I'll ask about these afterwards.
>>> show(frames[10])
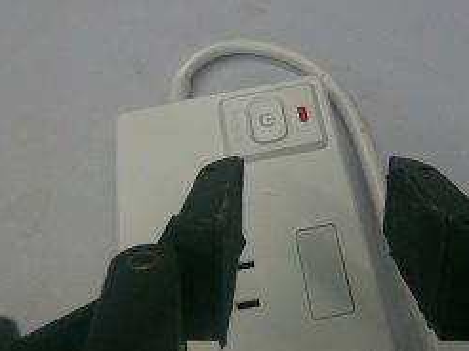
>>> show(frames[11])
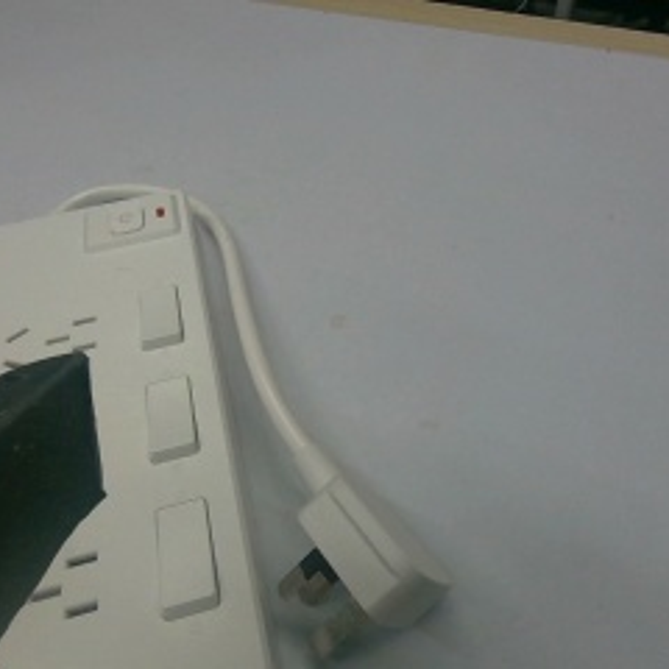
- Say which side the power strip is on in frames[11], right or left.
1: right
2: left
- 2
